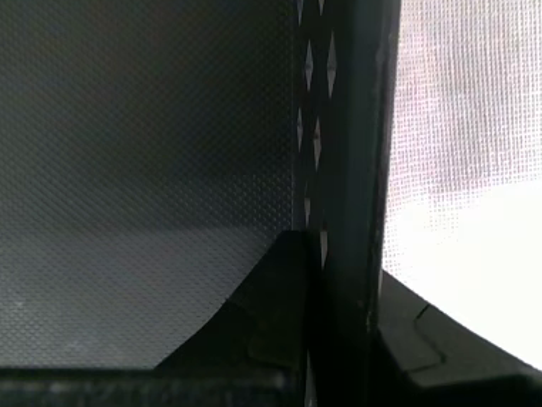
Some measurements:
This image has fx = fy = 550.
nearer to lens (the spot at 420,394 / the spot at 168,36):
The spot at 420,394
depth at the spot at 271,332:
6.7 centimetres
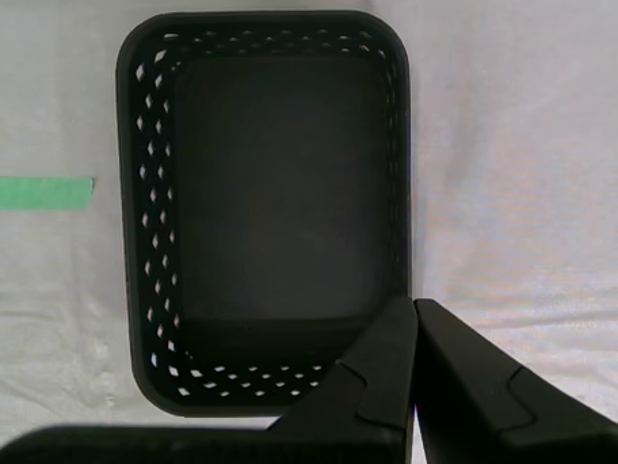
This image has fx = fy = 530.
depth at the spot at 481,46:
28.7 centimetres
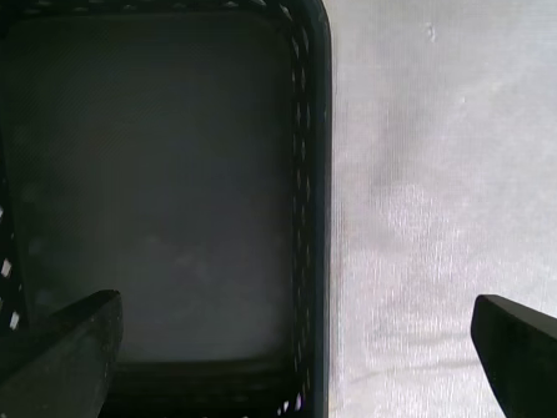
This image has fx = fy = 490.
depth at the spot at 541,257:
21.9 centimetres
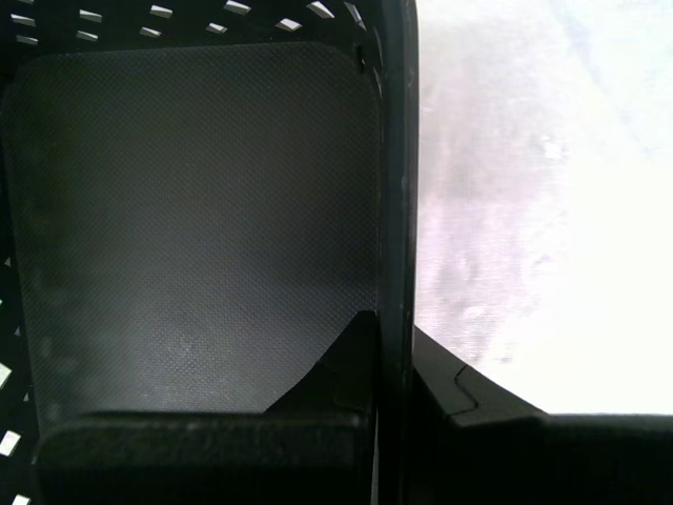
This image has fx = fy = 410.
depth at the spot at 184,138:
16.4 centimetres
